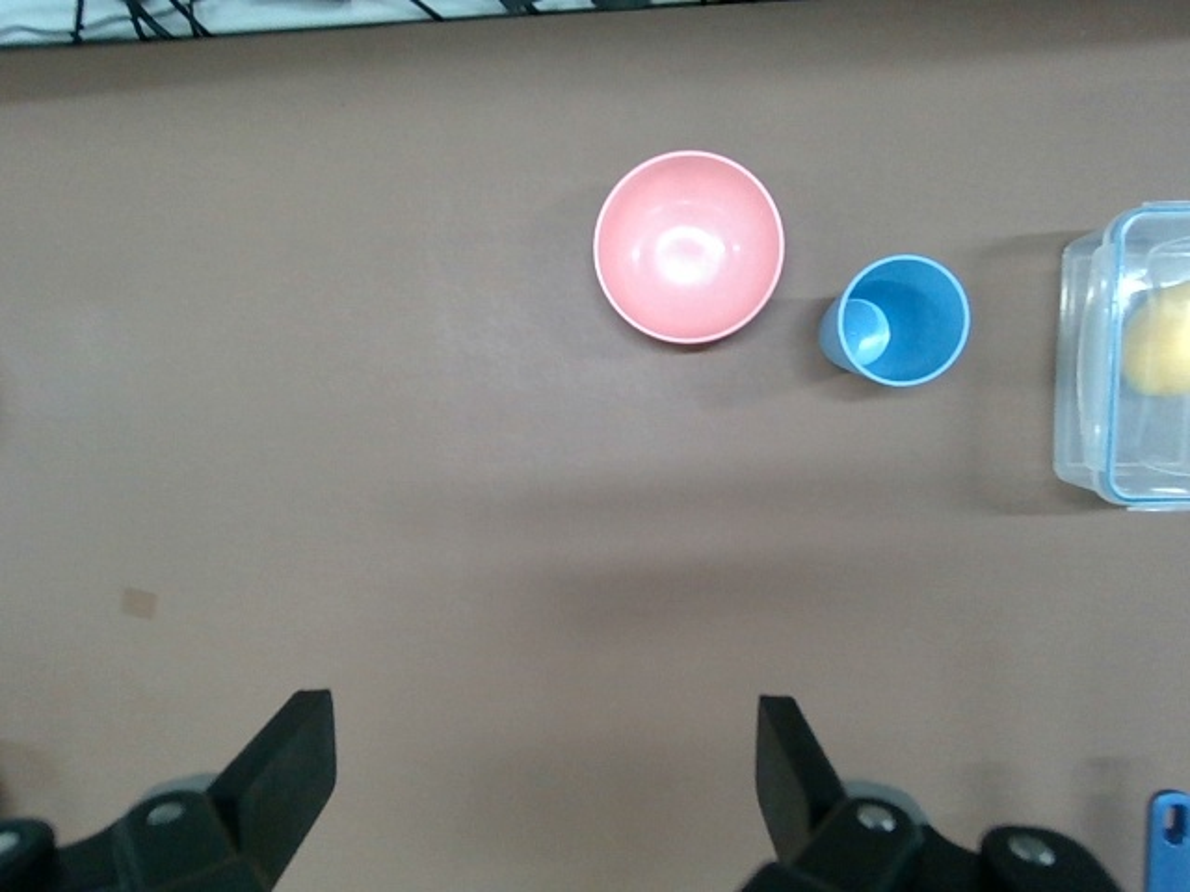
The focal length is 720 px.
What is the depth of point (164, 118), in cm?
58.1
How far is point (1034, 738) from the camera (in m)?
0.584
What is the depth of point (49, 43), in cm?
58.0
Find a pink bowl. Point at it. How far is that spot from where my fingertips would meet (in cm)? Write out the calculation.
Where the fingertips would meet: pixel (552, 710), depth ~ 16.4 cm
Pink bowl: pixel (688, 231), depth ~ 55.3 cm
Ahead = object depth - fingertip depth = 55.3 - 16.4 = 38.9 cm
Right of the fingertips ~ 7.9 cm
Down from the fingertips ~ -22.7 cm
Total distance = sqrt(ahead**2 + right**2 + down**2) = sqrt(38.9**2 + 7.9**2 + (-22.7)**2) = 45.7 cm
